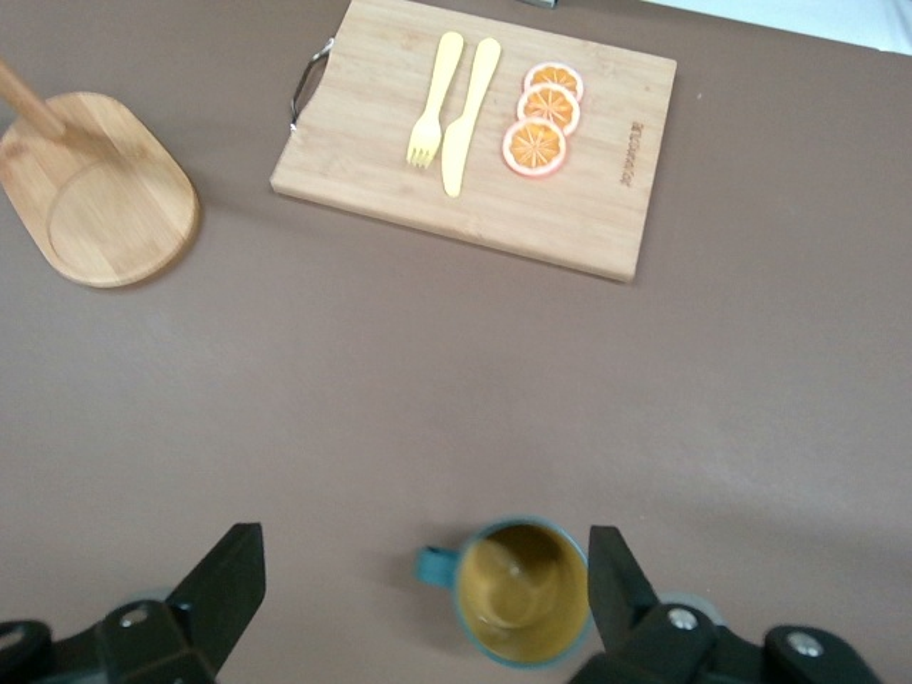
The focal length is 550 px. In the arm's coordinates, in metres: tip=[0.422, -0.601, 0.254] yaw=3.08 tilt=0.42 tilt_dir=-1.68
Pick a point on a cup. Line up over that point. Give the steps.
Cup: at (522, 592)
Where the gripper would land: (442, 547)
Error right in the image ≈ 0.055 m
Error up in the image ≈ -0.031 m
Image right, in the arm's axes = (cos(yaw), sin(yaw)) = (cos(3.08), sin(3.08)) = (-0.998, 0.062)
Image up, in the arm's axes = (-sin(yaw), cos(yaw)) = (-0.062, -0.998)
Move = error right × image right + error up × image up = 0.055 × (-0.998, 0.062) + (-0.031) × (-0.062, -0.998) = (-0.053, 0.034) m
Goal = tip + move = (0.422, -0.601) + (-0.053, 0.034) = (0.369, -0.567) m
Distance to move = √((-0.053)² + 0.034²) = 0.063 m
Lined up to begin with (within 0.02 m)? 0.063 ≥ 0.02, so no
